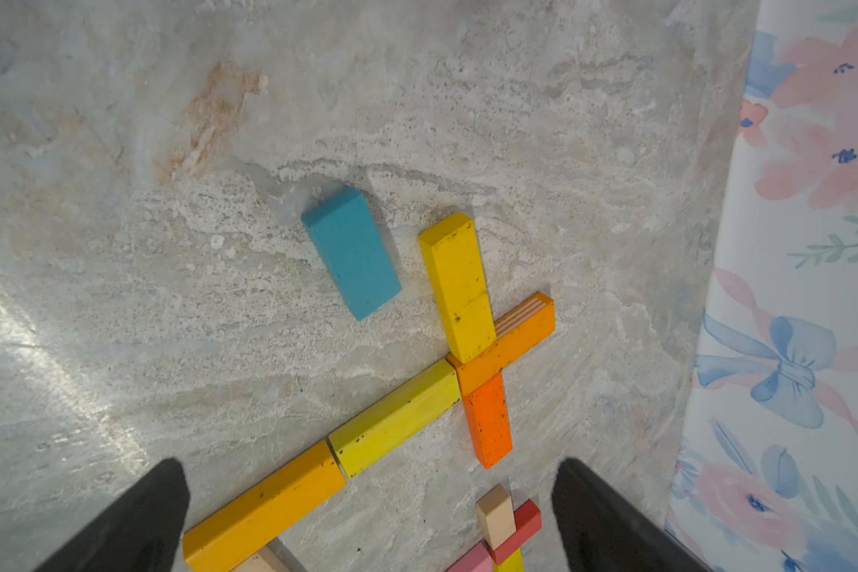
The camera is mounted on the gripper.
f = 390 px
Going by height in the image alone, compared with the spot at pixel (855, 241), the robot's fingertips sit lower.
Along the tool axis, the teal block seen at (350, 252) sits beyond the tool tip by 10 centimetres.
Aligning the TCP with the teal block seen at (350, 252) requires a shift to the left.
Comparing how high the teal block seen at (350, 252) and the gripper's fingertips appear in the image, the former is higher.
